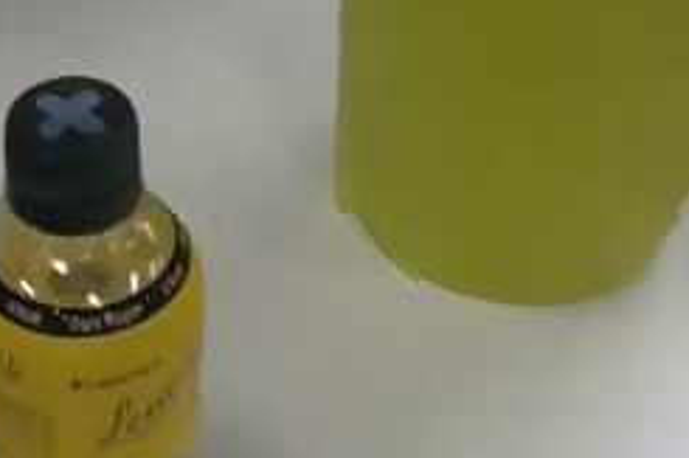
Estimate the distance from the camera to the bottle seen at (82,321). (in mm) -> 257 millimeters.
In the real world, how wide is the black cross-topped cap in mm? -> 29 millimeters.
Please determine how far apart the black cross-topped cap seen at (66,153) and the bottle seen at (82,321) are. (in mm) -> 42 millimeters.
the depth at the black cross-topped cap in mm? -> 237 millimeters.
